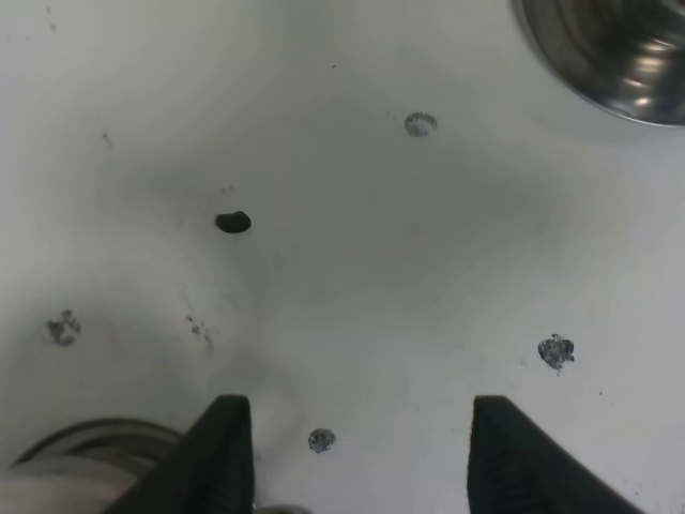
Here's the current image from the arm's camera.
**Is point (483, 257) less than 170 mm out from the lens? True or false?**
False

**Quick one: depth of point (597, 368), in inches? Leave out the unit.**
8.8

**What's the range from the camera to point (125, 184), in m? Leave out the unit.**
0.243

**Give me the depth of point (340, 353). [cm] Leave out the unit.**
22.8

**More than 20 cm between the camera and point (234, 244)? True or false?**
True

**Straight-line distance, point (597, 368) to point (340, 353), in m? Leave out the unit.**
0.088

